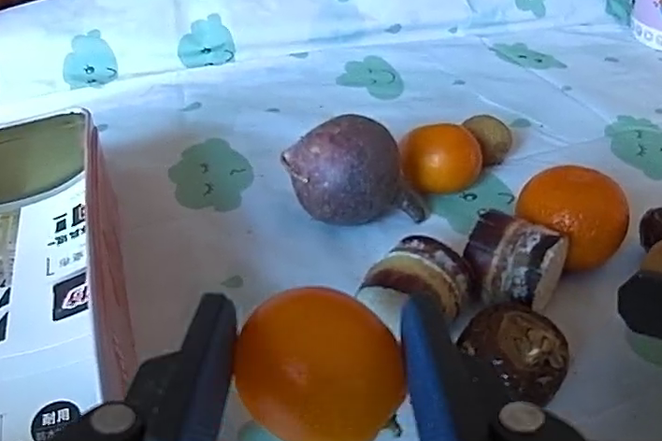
Towing the dark brown wrinkled fruit at 340,164 and the orange at 320,372 away from the lens together, is the orange at 320,372 the trailing one?
=> yes
In a depth image where larger numbers mean farther from the camera, which would have the larger value, the orange at 320,372 or the dark brown wrinkled fruit at 340,164?
=> the dark brown wrinkled fruit
